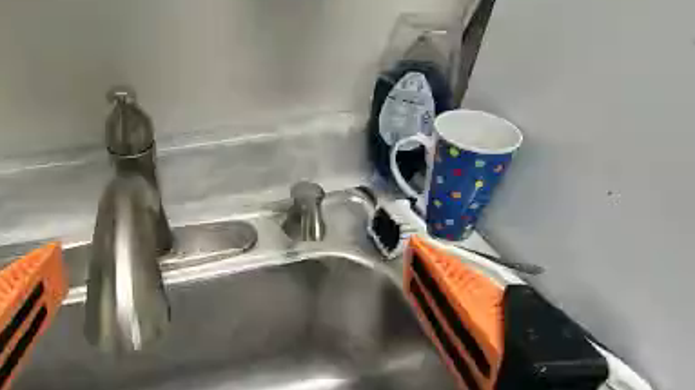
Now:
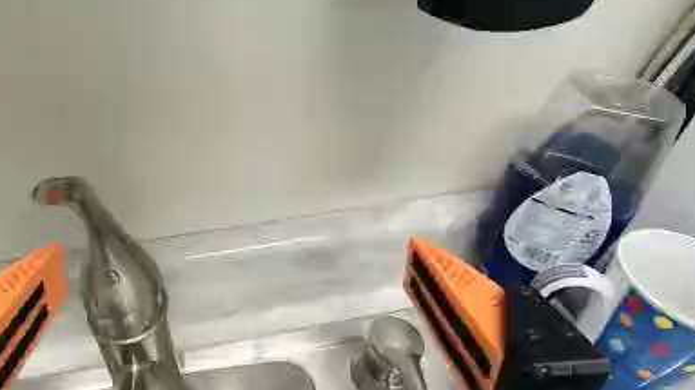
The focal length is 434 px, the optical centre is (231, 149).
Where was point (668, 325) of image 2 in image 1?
[457, 153]
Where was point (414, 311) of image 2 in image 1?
[330, 193]
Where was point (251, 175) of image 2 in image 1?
[209, 87]
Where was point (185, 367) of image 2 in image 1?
[171, 222]
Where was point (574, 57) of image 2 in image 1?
[411, 6]
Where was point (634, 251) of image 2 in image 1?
[447, 119]
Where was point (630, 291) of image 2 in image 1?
[439, 139]
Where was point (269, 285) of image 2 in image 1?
[226, 173]
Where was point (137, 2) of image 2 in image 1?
out of view
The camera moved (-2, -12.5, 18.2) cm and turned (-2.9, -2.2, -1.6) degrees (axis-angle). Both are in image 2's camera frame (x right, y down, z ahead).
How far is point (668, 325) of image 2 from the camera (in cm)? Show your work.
Match in image 1: (457, 153)
Lens distortion: too large to triangulate
Estimated depth: about 27.1 cm
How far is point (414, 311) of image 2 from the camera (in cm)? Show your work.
Match in image 1: (330, 193)
Lens distortion: small
Corrected for the turn = (330, 193) rotated by (2.9, 2.2, 1.6) degrees = (346, 174)
Parallax in y = 174 - 311 = -137 px
Pixels from centre = 174 - 149 = 25 px
Depth = (focal length * move down - pixels from centre * move ahead) / parallax = (434 * (-12.5) - 25 * 18.2) / (-137) = (-5425 - 455) / (-137) = -5880 / (-137) = 42.9 cm
